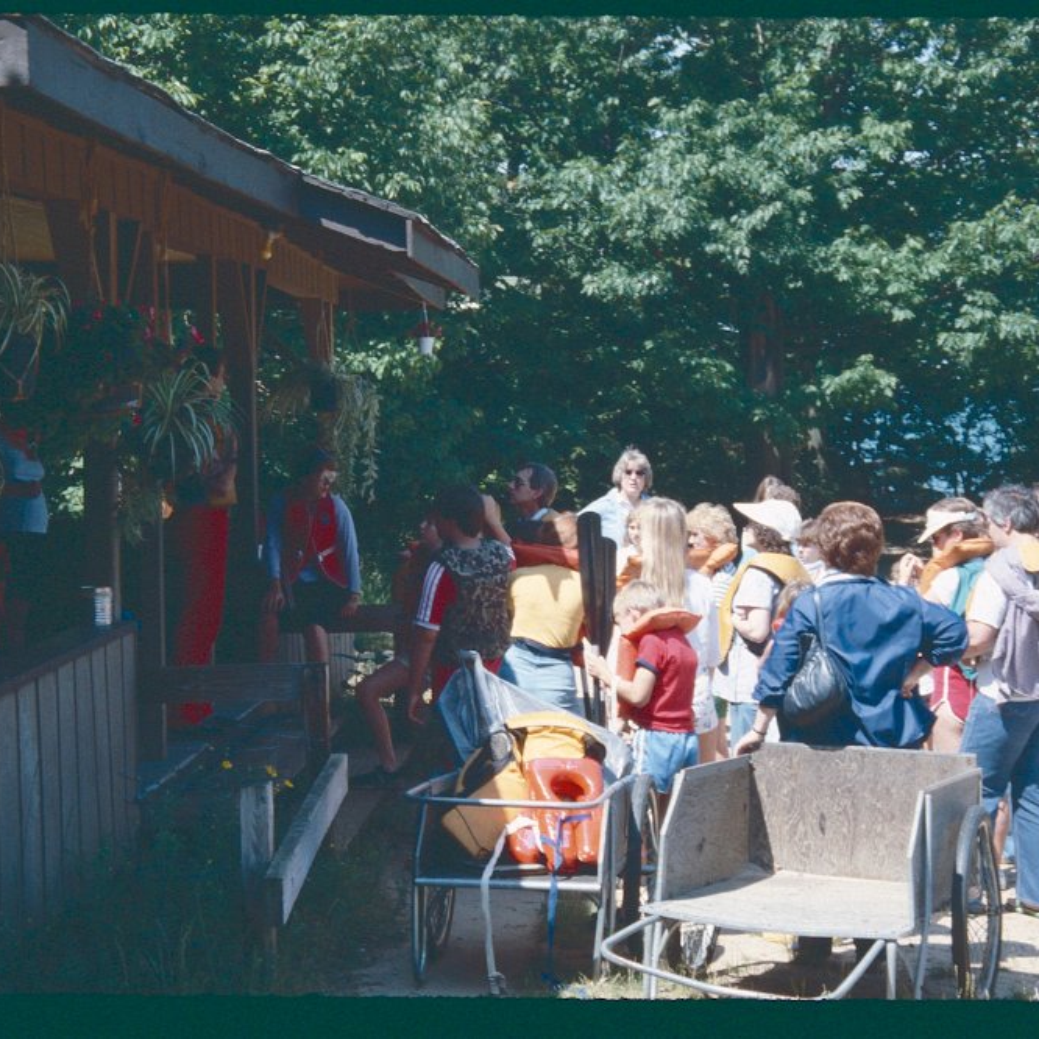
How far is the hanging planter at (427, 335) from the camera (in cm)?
1101.6
